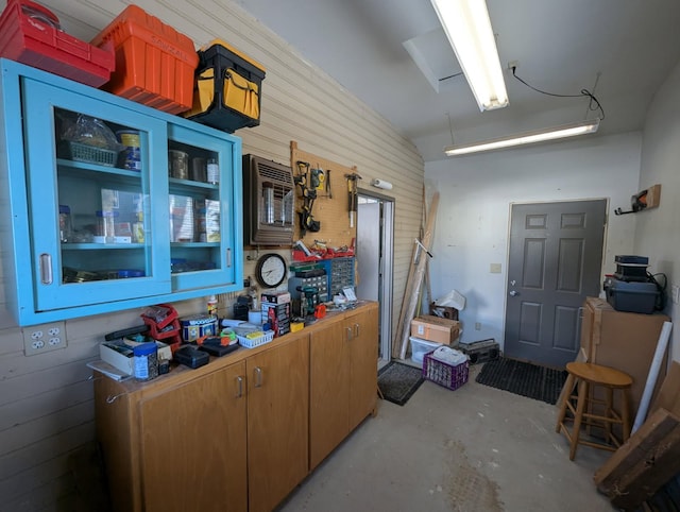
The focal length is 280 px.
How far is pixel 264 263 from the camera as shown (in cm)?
194

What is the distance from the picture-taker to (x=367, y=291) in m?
3.85

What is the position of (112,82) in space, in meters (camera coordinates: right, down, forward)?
(-0.88, -0.67, 1.08)

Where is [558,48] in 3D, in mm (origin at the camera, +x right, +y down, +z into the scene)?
(1584, -1507, 2043)

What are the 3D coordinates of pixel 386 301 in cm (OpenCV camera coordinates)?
(61, 59, 371)

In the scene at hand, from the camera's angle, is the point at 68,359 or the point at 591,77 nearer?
the point at 68,359

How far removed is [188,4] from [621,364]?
12.8 ft

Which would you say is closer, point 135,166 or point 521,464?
point 135,166

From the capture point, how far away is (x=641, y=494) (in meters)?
1.66

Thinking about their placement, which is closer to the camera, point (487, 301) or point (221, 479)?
point (221, 479)

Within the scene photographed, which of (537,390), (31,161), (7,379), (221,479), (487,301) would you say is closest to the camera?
(31,161)

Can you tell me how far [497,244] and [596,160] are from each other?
1432 mm

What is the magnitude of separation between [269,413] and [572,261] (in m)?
3.94

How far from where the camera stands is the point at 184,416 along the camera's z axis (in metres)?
1.16

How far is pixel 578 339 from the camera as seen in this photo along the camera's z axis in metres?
3.52

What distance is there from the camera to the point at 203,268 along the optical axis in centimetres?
143

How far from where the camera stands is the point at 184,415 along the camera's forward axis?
3.82 feet

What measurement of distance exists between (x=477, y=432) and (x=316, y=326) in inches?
70.4

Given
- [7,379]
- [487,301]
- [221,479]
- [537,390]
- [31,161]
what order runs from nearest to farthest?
[31,161]
[7,379]
[221,479]
[537,390]
[487,301]

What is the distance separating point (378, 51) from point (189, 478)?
2.82m

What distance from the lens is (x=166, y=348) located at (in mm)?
1213

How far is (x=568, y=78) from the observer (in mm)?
2412

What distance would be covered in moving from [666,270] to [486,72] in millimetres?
2130
